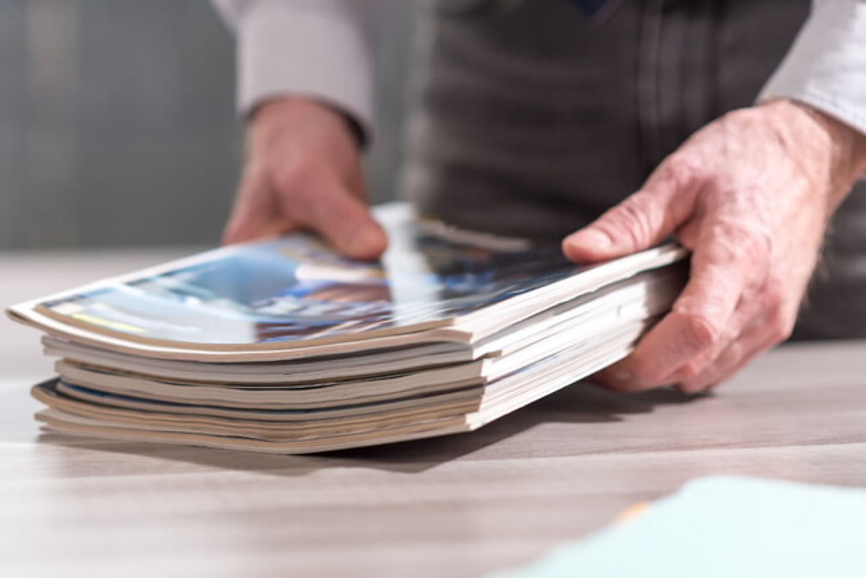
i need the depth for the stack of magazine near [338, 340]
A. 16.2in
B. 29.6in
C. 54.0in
B

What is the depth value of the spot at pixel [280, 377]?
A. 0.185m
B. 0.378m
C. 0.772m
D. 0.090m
C

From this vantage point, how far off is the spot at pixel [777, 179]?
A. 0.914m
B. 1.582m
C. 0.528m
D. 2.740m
A

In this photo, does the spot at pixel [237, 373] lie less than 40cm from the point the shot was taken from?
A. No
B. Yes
A

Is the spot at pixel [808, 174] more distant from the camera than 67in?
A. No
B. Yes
A

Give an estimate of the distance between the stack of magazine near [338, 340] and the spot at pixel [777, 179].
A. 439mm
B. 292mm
B

